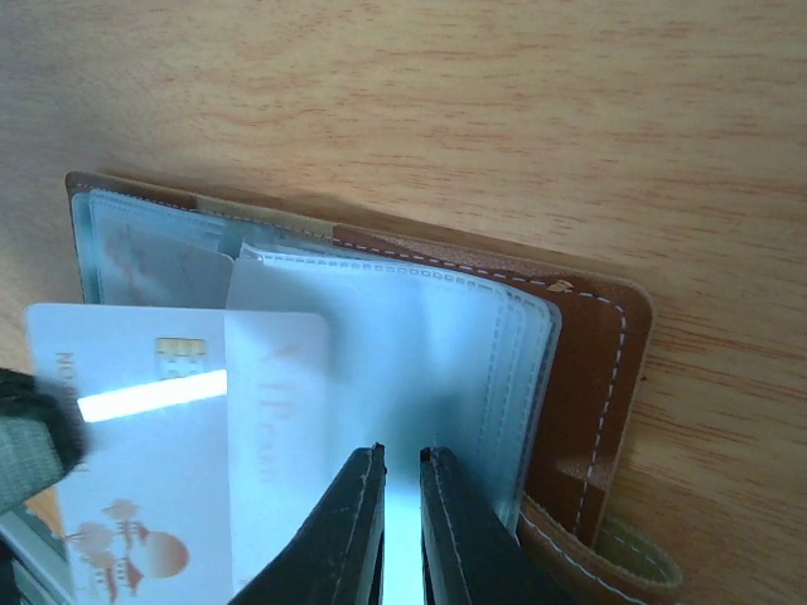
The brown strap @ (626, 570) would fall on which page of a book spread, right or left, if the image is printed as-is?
right
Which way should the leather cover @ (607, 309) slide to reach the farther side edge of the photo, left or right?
left
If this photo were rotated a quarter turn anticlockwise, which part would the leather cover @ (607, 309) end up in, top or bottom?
top
